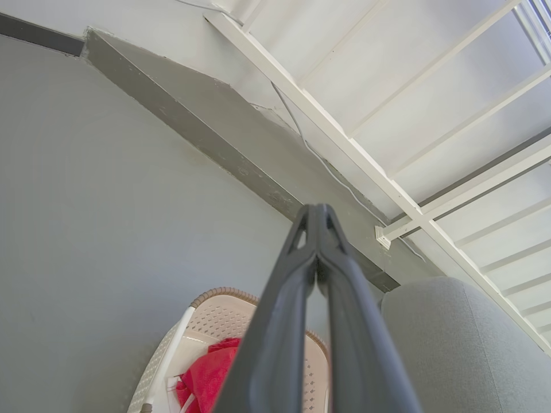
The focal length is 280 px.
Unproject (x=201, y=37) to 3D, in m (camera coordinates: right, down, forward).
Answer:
(-0.186, -0.427, 0.705)

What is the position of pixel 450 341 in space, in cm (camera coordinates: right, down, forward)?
(34.8, 27.2, 52.5)

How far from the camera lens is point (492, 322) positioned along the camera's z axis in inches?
21.54

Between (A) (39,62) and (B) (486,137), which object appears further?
(B) (486,137)

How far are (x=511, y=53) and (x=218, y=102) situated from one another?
880 mm

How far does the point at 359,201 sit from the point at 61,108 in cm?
88.9

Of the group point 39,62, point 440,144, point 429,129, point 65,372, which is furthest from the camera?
point 429,129

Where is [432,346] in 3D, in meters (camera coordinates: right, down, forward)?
(0.320, 0.289, 0.543)

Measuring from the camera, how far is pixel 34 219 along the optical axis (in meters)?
0.443

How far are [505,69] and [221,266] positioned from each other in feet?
3.295

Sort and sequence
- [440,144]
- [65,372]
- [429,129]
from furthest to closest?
1. [429,129]
2. [440,144]
3. [65,372]

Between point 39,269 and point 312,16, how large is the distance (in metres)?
0.824

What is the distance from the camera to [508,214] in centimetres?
92.7

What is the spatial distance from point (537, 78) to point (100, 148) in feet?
3.250

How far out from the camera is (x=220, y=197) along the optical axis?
708 millimetres

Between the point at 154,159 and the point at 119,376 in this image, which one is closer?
the point at 119,376

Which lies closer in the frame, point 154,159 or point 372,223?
point 154,159

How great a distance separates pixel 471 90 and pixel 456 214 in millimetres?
479

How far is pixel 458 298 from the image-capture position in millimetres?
582

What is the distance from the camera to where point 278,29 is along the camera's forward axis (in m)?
0.755

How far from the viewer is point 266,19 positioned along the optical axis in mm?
704

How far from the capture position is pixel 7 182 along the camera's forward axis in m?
0.443

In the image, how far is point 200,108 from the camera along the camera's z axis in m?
0.714
